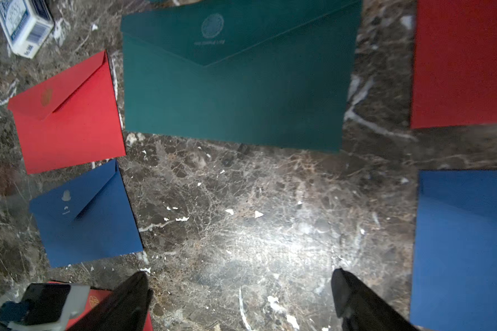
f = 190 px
Prompt: Does a tool sliding straight from the red envelope seen at [65, 113] to the green envelope seen at [238, 70] move toward the image's left edge?
A) no
B) yes
Response: A

Prompt: After a horizontal flip of the picture, would the green envelope seen at [238, 70] sit further to the right or left than the red envelope seen at [65, 113]?
A) right
B) left
Response: B

Prompt: Would the test x > width / 2 evaluate to true for the box seen at [26, 21]?
A) yes
B) no
Response: B

Prompt: Applying a synthetic depth-of-field filter focused right near the lens, which would lose more detail, the red envelope seen at [65, 113] or the green envelope seen at [238, 70]?
A) the red envelope
B) the green envelope
Response: A

Prompt: Considering only the red envelope seen at [65, 113] and the green envelope seen at [238, 70], is the green envelope seen at [238, 70] in the background or the foreground?
A) the background
B) the foreground
Response: B

Prompt: If you cut the picture in two and binned the half without the part of the box seen at [26, 21], which half, right or left, did you bin?
A) left
B) right
Response: B

